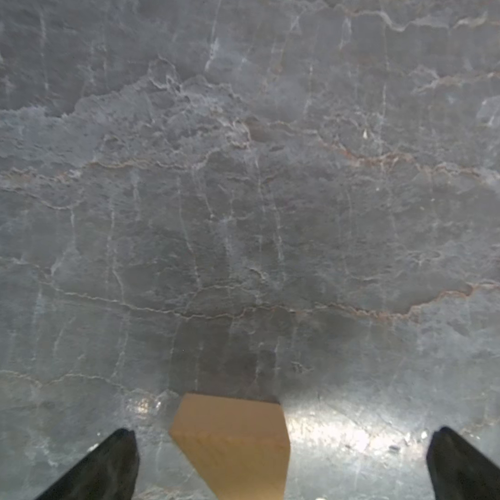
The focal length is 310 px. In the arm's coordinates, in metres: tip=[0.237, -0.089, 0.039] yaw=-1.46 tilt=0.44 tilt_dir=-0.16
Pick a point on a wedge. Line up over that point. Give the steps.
Wedge: at (237, 459)
Where the gripper would land: (272, 400)
Offset right in the image ≈ -0.013 m
Offset up in the image ≈ -0.009 m
Image right, in the arm's axes = (cos(yaw), sin(yaw)) = (cos(-1.46), sin(-1.46)) = (0.111, -0.994)
Image up, in the arm's axes = (-sin(yaw), cos(yaw)) = (0.994, 0.111)
Move = offset right × image right + offset up × image up = -0.013 × (0.111, -0.994) + (-0.009) × (0.994, 0.111) = (-0.010, 0.012) m
New position = tip + move = (0.237, -0.089) + (-0.010, 0.012) = (0.227, -0.077) m
Distance to move = √((-0.010)² + 0.012²) = 0.016 m
Lined up already (within 0.02 m)? 0.016 < 0.02, so yes
